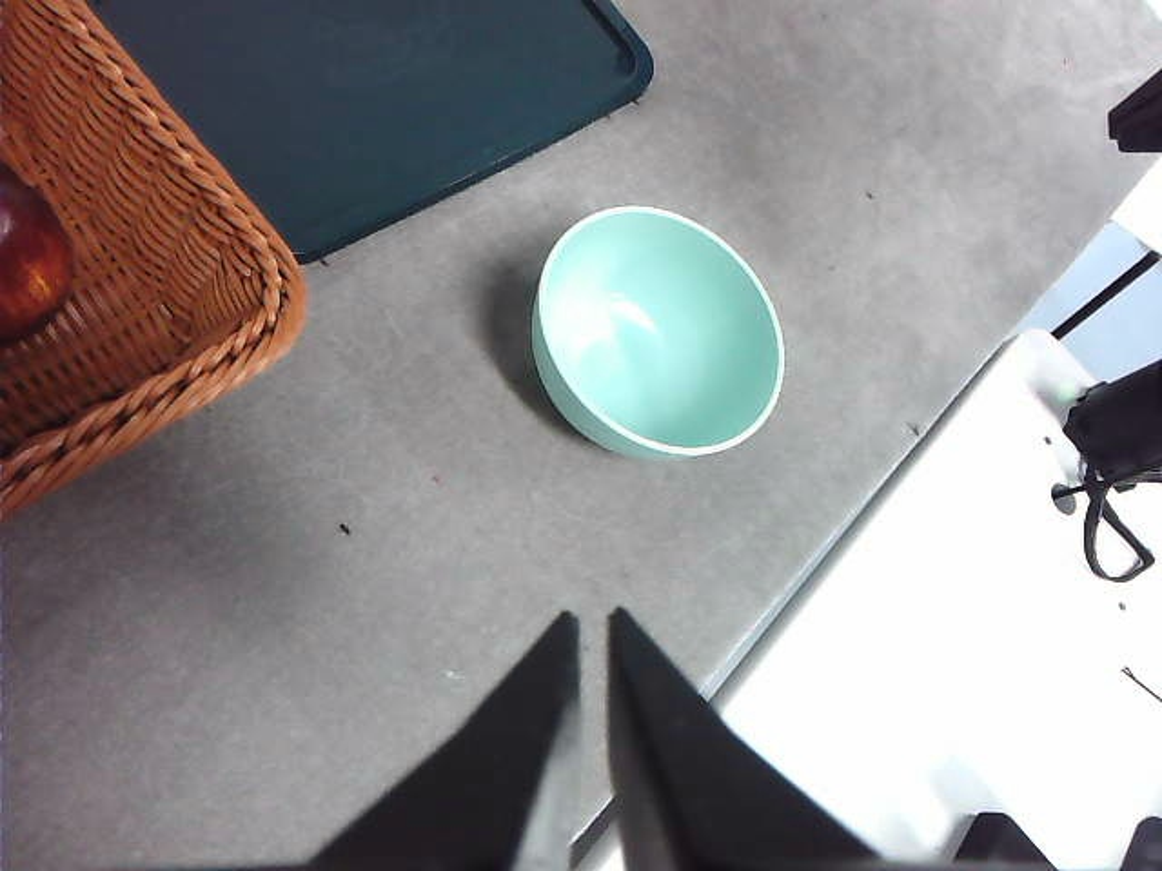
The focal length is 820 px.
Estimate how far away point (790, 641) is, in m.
0.396
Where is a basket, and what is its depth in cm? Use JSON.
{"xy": [164, 309], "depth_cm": 32.5}
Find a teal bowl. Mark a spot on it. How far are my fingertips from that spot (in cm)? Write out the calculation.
Where the fingertips would meet: at (601, 634), depth ≈ 12.3 cm
Teal bowl: at (658, 332), depth ≈ 42.4 cm
Forward = object depth - fingertip depth = 42.4 - 12.3 = 30.1 cm
Right of the fingertips ≈ 3.2 cm
Down from the fingertips ≈ -8.3 cm
Straight-line distance = √(forward² + right² + down²) = √(30.1² + 3.2² + (-8.3)²) = 31.4 cm
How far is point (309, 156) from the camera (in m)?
0.378
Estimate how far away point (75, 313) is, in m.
0.312
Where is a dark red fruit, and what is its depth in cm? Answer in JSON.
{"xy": [24, 254], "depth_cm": 26.4}
